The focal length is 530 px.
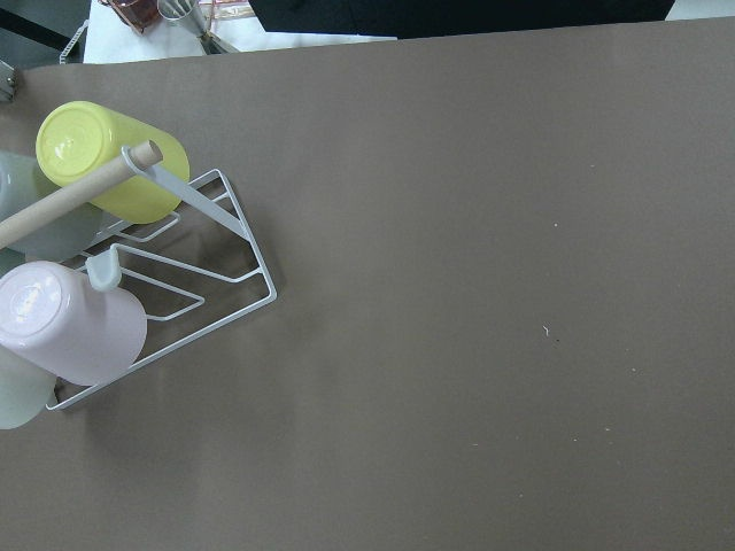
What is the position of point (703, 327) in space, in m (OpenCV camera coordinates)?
(0.253, 0.037, 0.402)

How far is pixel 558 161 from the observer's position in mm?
443

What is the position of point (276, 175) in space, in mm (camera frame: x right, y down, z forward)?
(-83, -94, 483)

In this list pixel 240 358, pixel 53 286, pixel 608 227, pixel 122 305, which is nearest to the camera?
pixel 53 286

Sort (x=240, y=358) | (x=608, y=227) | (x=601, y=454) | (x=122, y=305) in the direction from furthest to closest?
(x=240, y=358)
(x=608, y=227)
(x=601, y=454)
(x=122, y=305)

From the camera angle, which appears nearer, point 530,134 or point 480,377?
point 480,377

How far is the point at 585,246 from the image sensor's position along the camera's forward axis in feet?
1.403

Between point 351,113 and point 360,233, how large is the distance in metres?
0.112

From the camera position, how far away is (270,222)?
0.476m

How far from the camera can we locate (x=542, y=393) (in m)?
0.413

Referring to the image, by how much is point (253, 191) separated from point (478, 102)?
21.4 cm

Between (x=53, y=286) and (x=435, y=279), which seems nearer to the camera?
(x=53, y=286)

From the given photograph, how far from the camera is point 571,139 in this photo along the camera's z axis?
44.4 cm

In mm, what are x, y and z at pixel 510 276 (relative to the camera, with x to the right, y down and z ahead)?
(115, -2, 433)

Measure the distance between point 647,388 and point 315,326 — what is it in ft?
0.864

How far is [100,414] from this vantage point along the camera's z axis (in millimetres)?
471

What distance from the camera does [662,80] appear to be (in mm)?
439

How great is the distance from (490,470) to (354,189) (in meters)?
0.256

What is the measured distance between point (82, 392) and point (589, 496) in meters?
0.429

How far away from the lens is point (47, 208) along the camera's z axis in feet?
1.039

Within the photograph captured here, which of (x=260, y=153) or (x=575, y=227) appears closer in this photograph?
(x=575, y=227)

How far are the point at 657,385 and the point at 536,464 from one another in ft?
0.355

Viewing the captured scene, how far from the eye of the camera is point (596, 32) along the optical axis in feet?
1.495
